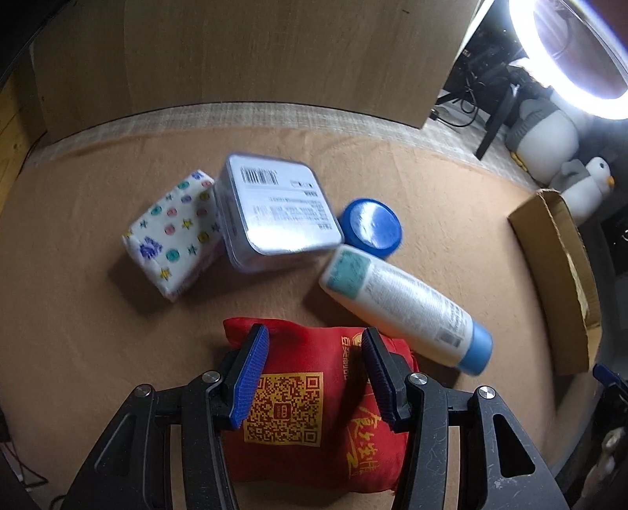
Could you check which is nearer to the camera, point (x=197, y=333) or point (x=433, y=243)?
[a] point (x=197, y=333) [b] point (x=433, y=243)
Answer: a
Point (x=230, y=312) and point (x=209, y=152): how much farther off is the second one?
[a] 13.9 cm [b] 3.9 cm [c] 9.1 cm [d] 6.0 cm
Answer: b
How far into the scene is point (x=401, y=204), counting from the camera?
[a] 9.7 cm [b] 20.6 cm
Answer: b
